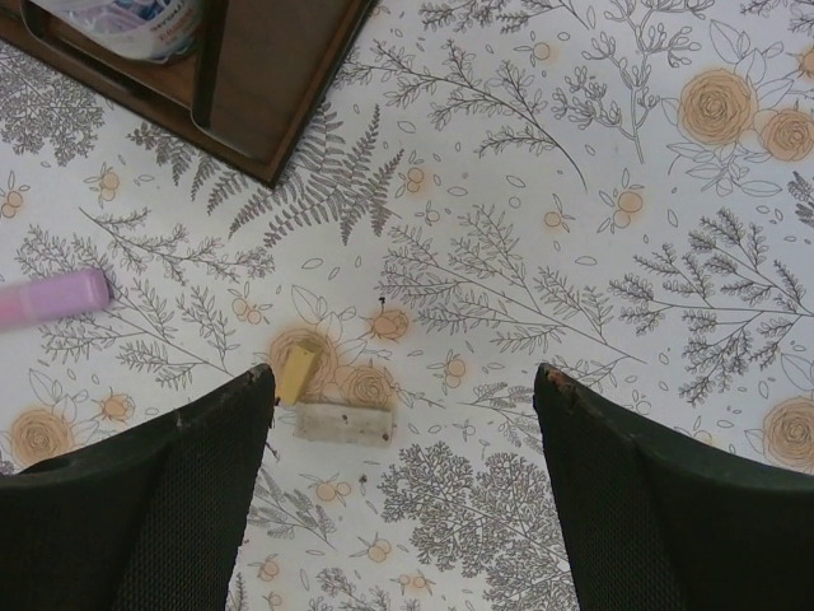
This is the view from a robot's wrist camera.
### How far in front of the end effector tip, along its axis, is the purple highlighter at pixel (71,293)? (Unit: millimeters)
103 mm

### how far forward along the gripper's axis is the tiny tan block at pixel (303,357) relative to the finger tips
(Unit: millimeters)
71 mm

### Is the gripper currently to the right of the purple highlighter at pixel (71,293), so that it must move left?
Yes

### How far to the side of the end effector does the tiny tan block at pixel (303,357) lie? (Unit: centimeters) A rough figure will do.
5 cm left

